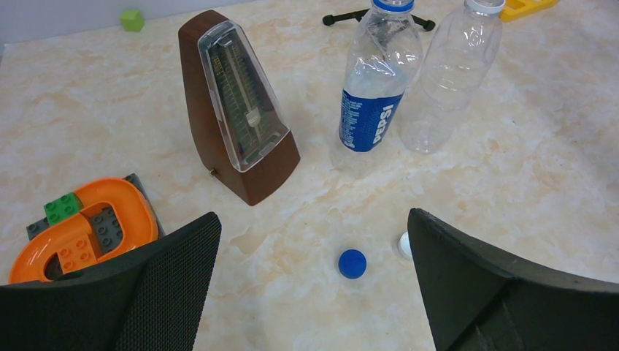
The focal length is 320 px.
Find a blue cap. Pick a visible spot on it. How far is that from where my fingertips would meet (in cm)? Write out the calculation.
Where the fingertips would meet: at (314, 216), depth ~ 14.9 cm
Blue cap: at (352, 263), depth ~ 33.9 cm
Ahead = object depth - fingertip depth = 33.9 - 14.9 = 19.0 cm
Right of the fingertips ~ 4.1 cm
Down from the fingertips ~ 7.5 cm
Distance = sqrt(ahead**2 + right**2 + down**2) = sqrt(19.0**2 + 4.1**2 + 7.5**2) = 20.8 cm
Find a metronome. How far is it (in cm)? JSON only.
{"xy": [241, 124], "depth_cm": 30.2}
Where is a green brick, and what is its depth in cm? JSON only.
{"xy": [62, 207], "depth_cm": 35.0}
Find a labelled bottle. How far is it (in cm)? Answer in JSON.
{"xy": [371, 110], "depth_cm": 29.5}
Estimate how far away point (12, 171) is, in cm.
40.6
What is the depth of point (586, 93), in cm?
48.0
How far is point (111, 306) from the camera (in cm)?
6.6
